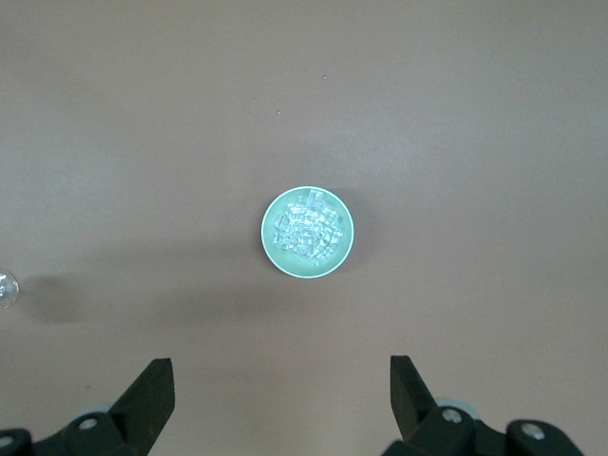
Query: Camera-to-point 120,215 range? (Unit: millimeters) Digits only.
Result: 592
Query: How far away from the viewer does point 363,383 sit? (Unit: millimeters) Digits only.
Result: 617
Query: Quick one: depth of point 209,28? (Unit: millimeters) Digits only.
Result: 559
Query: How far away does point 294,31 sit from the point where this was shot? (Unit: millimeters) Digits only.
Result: 558
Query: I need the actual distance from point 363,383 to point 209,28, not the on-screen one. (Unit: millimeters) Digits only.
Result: 619
